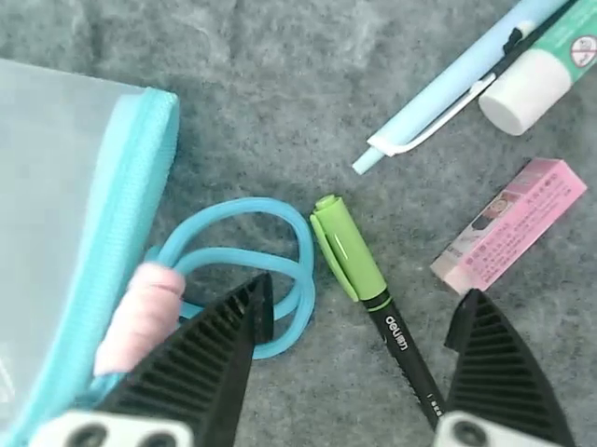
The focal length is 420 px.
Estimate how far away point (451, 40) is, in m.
0.149
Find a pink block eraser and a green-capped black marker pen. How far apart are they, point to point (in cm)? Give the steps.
Pink block eraser: at (508, 224), depth ≈ 14.8 cm
Green-capped black marker pen: at (358, 271), depth ≈ 15.2 cm
Offset across the image ≈ 5.5 cm
Depth offset = 15.2 − 14.8 = 0.4 cm
Distance = √(offset across the image² + depth offset²) = √(5.5² + 0.4²) = 5.5 cm
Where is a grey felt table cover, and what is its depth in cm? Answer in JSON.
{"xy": [281, 55], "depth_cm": 14.6}
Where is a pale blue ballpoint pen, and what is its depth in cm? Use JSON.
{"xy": [448, 101], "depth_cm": 14.6}
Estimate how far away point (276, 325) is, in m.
0.165
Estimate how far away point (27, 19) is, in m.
0.139
